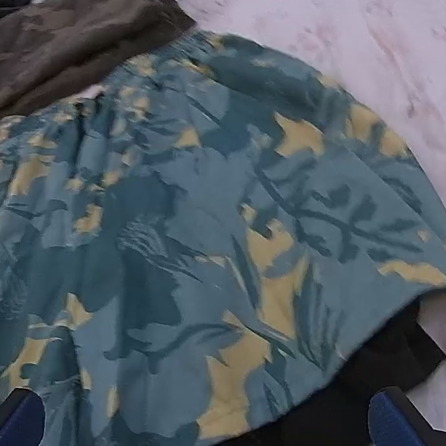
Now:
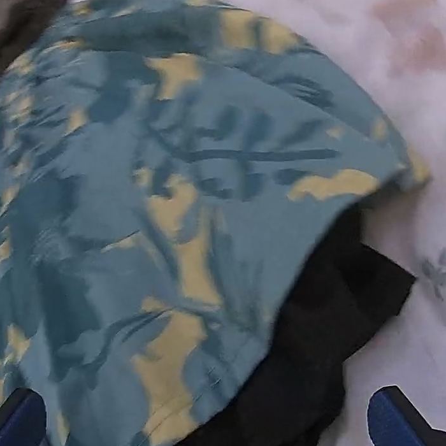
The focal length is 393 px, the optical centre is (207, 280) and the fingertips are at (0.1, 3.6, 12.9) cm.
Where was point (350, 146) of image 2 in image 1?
[431, 248]
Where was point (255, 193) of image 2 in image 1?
[349, 259]
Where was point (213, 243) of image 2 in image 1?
[303, 286]
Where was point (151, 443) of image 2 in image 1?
[201, 435]
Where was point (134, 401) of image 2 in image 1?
[191, 395]
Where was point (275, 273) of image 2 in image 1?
[356, 324]
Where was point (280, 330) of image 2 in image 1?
[346, 369]
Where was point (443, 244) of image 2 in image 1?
out of view
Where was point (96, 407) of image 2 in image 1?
[150, 392]
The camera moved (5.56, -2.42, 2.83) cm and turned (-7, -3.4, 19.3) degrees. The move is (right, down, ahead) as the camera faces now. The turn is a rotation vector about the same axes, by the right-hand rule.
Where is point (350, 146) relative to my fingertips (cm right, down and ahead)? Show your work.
Match in image 1: (431, 248)
Lens distortion: too large to triangulate
Depth by eye ≈ 13.8 cm
Right of the camera ≈ 5.5 cm
Down from the camera ≈ -5.2 cm
Offset = (right, down, depth) - fingertips = (5.5, -5.2, 13.8) - (0.1, 3.6, 12.9) = (5.4, -8.8, 0.9) cm
Between the fingers? no
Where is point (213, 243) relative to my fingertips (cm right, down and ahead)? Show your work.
Match in image 1: (303, 286)
Lens distortion: small
With the camera's turn undone = (303, 286) rotated by (7, 3.4, -19.3) degrees = (317, 201)
Parallax in x = 317 - 213 = 104 px
Pixels from centre = 317 - 207 = 110 px
Depth = (focal length * move right - pixels from centre * move ahead) / parallax = (393 * 5.56 - 110 * 2.83) / 104 = (2185.08 - 311.3) / 104 = 1873.78 / 104 = 18.0 cm
Right of the camera = (x - centre x) * depth / focal length = (213 - 207) * 18.0 / 393 = 0.3 cm
Down from the camera = (y - centre y) * depth / focal length = (243 - 280) * 18.0 / 393 = -1.7 cm
Offset = (right, down, depth) - fingertips = (0.3, -1.7, 18.0) - (0.1, 3.6, 12.9) = (0.2, -5.3, 5.1) cm
Between the fingers? no
